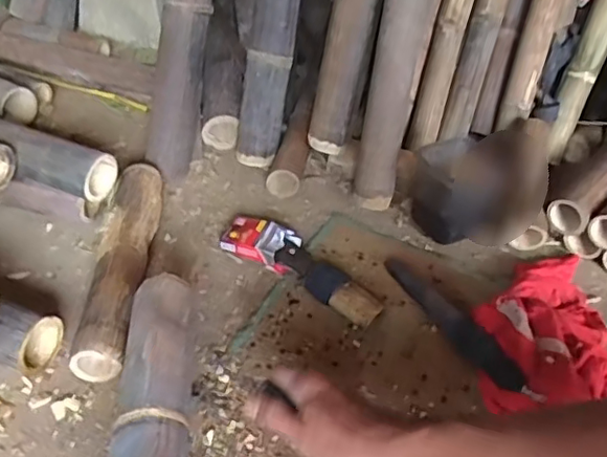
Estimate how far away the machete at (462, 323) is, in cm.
78.0
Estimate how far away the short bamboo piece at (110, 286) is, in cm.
81.6
